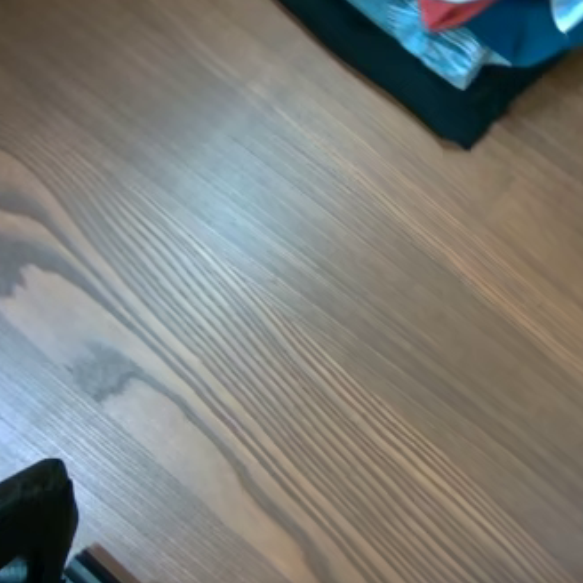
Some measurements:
the garment seen at x=457, y=112 forward offset from the jaw tips along the gripper's pointing direction (m): 0.430
side offset from the gripper to the garment seen at x=457, y=112 (m; count right as positive): 0.083
